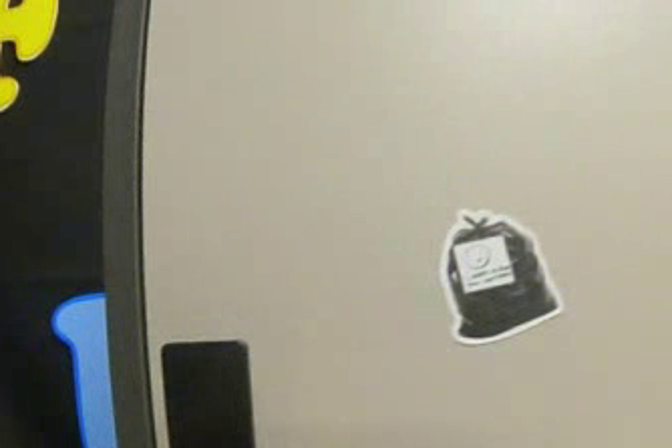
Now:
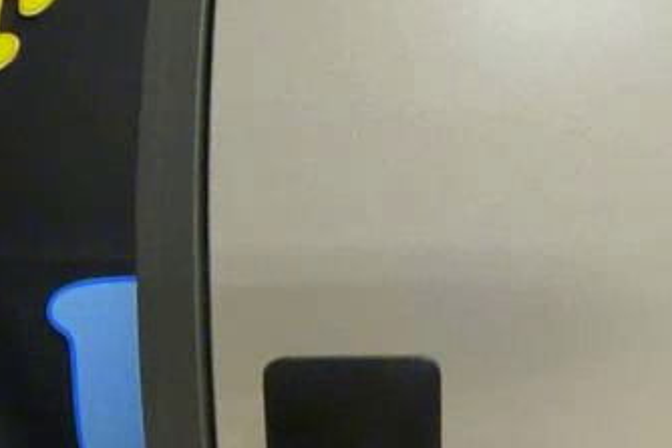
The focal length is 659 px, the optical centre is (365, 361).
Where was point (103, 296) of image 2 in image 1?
[93, 310]
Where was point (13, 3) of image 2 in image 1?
[10, 48]
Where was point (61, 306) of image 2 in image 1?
[64, 319]
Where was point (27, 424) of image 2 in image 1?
[36, 425]
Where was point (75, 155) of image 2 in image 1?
[72, 188]
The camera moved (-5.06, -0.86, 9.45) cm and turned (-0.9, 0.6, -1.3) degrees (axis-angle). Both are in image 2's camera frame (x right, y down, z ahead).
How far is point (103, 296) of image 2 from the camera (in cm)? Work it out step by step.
Match in image 1: (93, 310)
Lens distortion: too large to triangulate
Depth by eye ≈ 63.7 cm
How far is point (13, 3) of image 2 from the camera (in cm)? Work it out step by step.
Match in image 1: (10, 48)
Lens distortion: too large to triangulate
Depth by eye ≈ 62.5 cm
